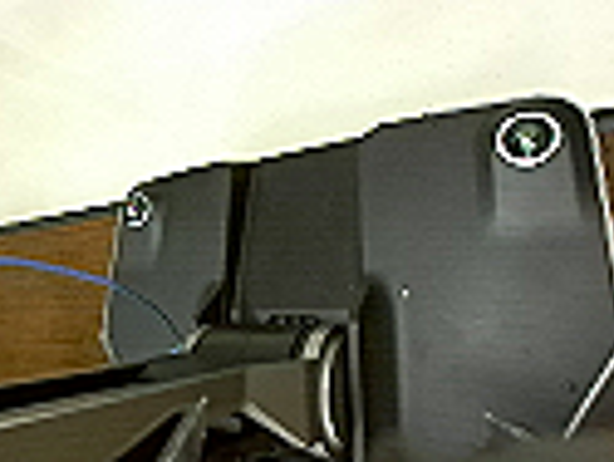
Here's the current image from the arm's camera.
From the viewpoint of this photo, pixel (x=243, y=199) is 0.64 meters away.
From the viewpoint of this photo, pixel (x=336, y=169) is 0.60 meters away.
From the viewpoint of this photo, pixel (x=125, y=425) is 0.23 meters away.
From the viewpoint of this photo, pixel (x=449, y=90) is 0.78 meters away.
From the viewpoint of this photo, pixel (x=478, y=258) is 0.46 meters away.
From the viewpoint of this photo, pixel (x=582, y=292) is 0.41 meters away.
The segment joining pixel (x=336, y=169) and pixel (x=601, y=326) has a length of 0.33 meters.
